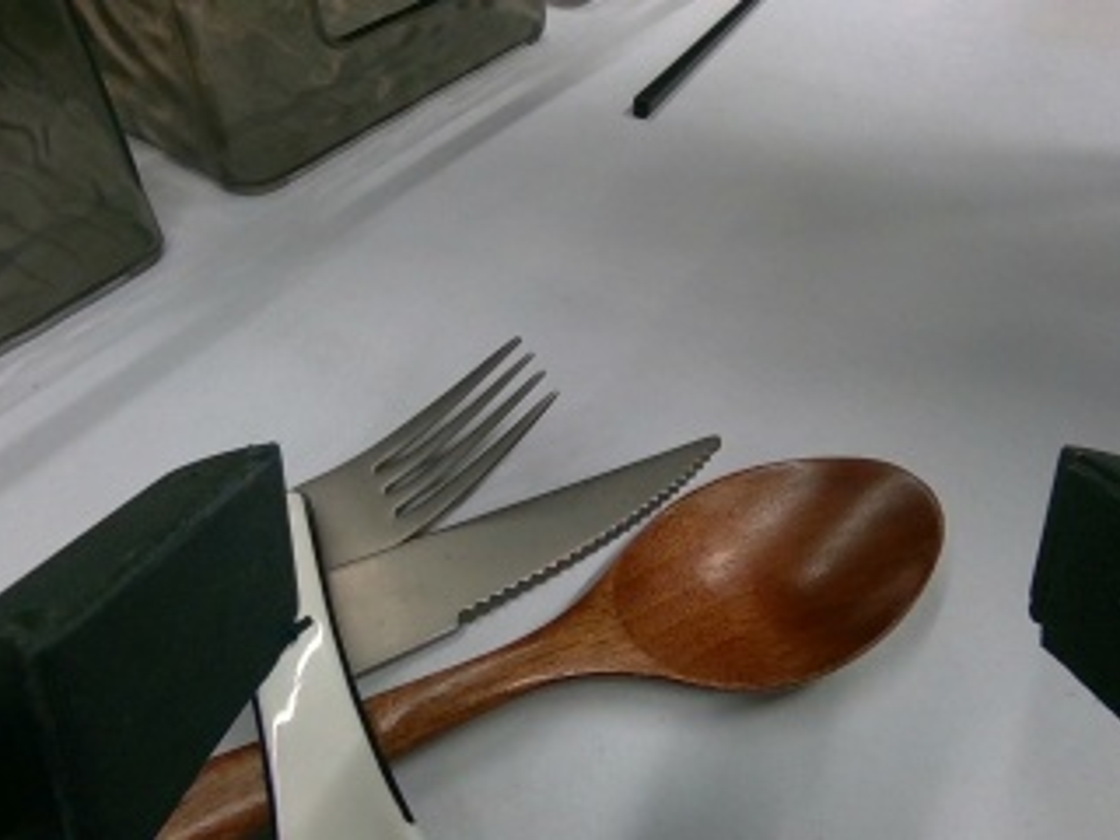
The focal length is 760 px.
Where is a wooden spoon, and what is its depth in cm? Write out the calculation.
Location: (726, 568)
Edge pixels: (370, 711), (944, 519)
Apparent span = sqrt((944 - 370)^2 + (711 - 519)^2) = 605 px
Physical span: about 10.7 cm
Distance from the camera = focal length * physical span / apparent span = 760 * 10.7 / 605 = 13.4 cm
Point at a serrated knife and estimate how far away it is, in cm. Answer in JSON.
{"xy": [551, 544], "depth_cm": 14.9}
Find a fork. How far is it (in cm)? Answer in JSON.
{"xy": [442, 449], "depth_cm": 16.2}
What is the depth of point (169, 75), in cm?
19.1
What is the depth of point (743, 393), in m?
0.184
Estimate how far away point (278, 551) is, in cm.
7.9
